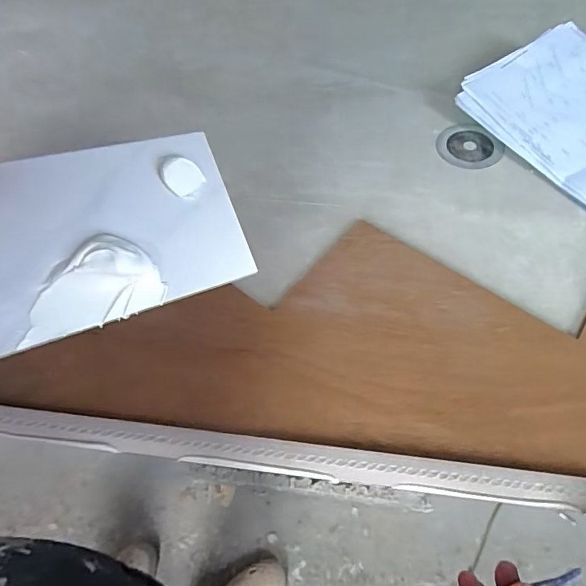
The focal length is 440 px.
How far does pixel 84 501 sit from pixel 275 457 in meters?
1.180

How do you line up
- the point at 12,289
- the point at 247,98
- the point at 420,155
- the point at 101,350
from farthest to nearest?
the point at 247,98
the point at 420,155
the point at 101,350
the point at 12,289

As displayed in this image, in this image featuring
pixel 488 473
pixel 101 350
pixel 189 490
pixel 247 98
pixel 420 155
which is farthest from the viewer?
pixel 189 490

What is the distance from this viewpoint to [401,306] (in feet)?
1.608

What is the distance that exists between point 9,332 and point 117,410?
18.2 centimetres

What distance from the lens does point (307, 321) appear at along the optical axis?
19.67 inches

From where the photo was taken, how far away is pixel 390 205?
1.896 ft

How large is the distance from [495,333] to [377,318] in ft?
0.416

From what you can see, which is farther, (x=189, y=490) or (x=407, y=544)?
(x=189, y=490)

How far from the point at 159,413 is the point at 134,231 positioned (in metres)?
0.197

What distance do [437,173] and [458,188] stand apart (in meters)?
0.041

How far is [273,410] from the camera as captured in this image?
454 mm

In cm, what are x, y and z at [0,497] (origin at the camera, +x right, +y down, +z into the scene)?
(-78.1, 54.4, 140.9)

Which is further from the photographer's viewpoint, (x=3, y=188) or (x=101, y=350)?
(x=101, y=350)

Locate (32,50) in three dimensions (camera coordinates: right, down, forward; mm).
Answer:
(-520, -495, 921)

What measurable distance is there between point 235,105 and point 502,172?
457mm

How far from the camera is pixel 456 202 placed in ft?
1.835

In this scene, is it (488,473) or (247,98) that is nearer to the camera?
(488,473)

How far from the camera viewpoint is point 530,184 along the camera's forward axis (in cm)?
54.7

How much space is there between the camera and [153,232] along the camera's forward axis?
358mm

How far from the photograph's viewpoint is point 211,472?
4.013 feet

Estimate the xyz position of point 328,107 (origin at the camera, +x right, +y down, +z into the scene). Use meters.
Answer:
(0.062, -0.319, 0.722)

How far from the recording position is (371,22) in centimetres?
83.0
